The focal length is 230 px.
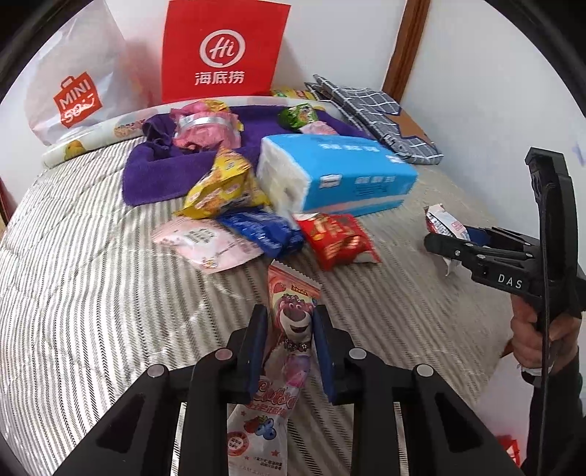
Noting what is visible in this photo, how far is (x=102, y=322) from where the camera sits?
10.6cm

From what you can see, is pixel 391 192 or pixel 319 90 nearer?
pixel 391 192

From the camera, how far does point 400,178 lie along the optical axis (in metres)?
0.202

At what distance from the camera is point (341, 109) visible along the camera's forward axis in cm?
41.9

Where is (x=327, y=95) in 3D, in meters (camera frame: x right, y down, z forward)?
(0.091, -0.383, 0.438)

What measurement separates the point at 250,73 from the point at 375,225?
15.10 inches

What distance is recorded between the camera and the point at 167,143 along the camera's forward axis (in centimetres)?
25.1

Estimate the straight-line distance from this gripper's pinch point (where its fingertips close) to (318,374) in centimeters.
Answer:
4.2

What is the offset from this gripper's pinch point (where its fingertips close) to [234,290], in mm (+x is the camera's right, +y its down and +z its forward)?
(-36, -11, 13)

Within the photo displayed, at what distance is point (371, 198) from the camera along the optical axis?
20.7 cm

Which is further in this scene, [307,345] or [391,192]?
[391,192]

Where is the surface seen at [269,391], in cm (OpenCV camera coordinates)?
(-0.9, 6.3, 8.8)

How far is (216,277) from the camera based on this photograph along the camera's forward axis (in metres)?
0.146

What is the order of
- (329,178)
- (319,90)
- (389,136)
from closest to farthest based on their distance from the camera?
(329,178) → (389,136) → (319,90)

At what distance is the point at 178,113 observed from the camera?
0.226 meters

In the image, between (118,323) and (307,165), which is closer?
(118,323)

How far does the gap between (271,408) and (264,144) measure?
0.676 feet

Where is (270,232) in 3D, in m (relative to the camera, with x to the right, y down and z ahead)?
(-0.013, -0.015, 0.155)

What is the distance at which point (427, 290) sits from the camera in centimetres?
17.6

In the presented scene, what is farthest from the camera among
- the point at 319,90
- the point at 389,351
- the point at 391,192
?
the point at 319,90

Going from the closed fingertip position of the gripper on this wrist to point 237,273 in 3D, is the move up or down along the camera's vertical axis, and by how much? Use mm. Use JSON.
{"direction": "up", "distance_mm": 21}

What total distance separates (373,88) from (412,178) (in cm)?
61.3

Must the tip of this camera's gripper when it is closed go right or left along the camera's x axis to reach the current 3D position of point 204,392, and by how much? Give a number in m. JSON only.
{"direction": "left", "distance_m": 0.025}

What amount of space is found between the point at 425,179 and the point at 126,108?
57.4 centimetres

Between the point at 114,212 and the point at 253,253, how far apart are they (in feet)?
0.517

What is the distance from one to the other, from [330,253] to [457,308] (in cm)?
14.8

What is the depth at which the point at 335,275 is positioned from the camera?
16.9 centimetres
